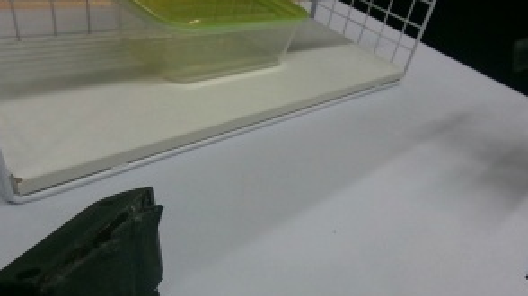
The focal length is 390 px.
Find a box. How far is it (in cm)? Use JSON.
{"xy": [209, 26], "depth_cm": 27.3}
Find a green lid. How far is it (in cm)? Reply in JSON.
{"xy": [193, 4], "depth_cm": 37.3}
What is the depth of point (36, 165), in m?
0.20
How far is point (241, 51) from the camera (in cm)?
32.5
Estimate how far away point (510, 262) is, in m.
0.26
